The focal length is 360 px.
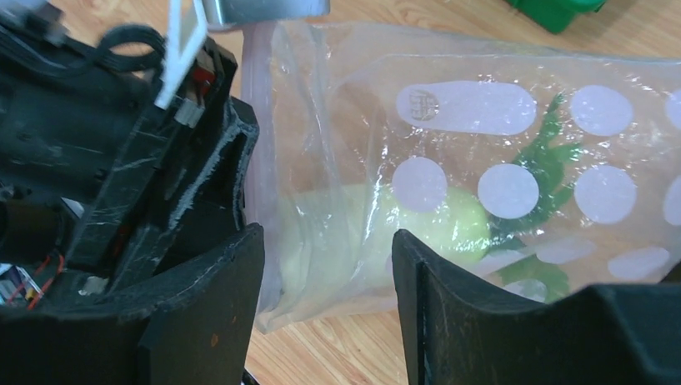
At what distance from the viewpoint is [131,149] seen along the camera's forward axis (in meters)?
0.118

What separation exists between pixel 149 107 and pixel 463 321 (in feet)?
0.361

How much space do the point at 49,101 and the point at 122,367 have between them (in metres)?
0.103

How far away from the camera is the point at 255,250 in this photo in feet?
0.440

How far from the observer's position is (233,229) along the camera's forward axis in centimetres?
15.1

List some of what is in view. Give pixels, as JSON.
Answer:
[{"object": "fake food", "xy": [446, 229]}, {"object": "pink zip strip", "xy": [257, 108]}, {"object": "zip-top bag", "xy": [350, 133]}]

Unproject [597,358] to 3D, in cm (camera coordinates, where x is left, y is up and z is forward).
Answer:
(-2.5, -1.6, 3.5)

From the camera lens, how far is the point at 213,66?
13.5 centimetres

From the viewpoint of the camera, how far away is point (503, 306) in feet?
0.217

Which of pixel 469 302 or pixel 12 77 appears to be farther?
pixel 12 77

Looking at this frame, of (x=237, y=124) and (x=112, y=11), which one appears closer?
(x=237, y=124)

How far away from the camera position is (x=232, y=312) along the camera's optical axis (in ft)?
0.348

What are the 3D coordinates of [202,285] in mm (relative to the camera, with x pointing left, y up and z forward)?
(33, -23, 87)

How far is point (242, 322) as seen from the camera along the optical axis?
11.5cm

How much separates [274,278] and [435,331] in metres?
0.122

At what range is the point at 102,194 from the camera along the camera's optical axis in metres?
0.123

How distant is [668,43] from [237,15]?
411mm

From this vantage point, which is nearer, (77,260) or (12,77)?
(12,77)
